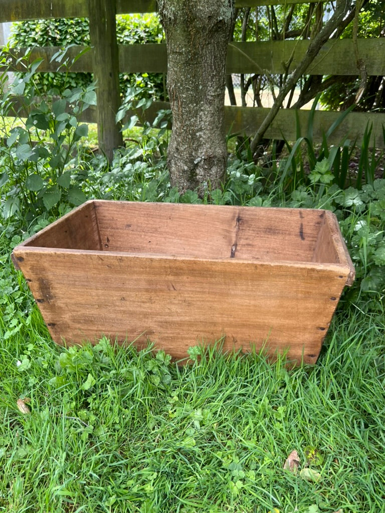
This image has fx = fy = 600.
What's the z-distance of the wooden crate @ (189, 275) from the camera? Reply in plain English. Answer: Close to 1.23 meters.
How long is it, the wooden crate @ (189, 275)? Reply in plain English. Answer: Approximately 0.72 meters.
